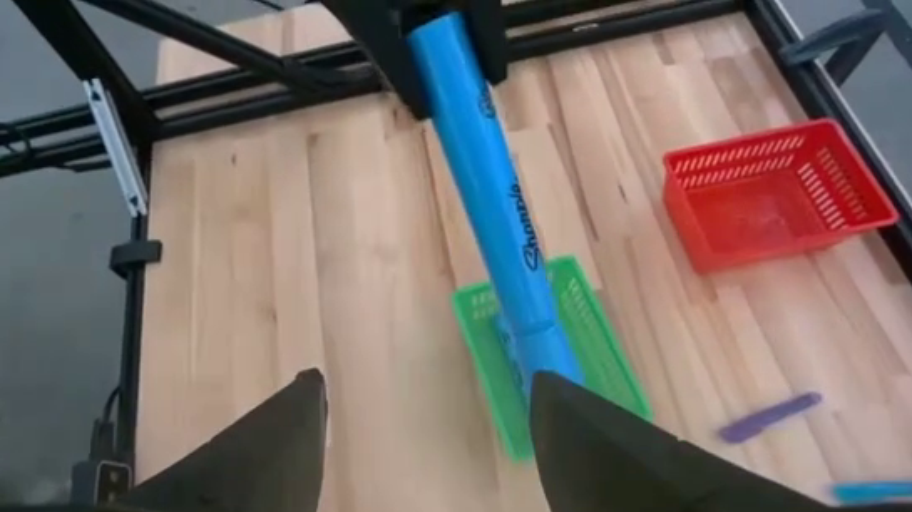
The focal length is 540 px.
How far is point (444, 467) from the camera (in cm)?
46.9
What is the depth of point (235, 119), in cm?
66.9
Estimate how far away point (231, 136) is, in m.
0.66
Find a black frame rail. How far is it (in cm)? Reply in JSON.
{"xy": [320, 76], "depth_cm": 63.9}
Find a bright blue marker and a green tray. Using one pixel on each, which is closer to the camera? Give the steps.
Bright blue marker: at (461, 99), depth ≈ 14.2 cm
Green tray: at (591, 335), depth ≈ 45.9 cm
Depths: 14.2 < 45.9
Answer: bright blue marker
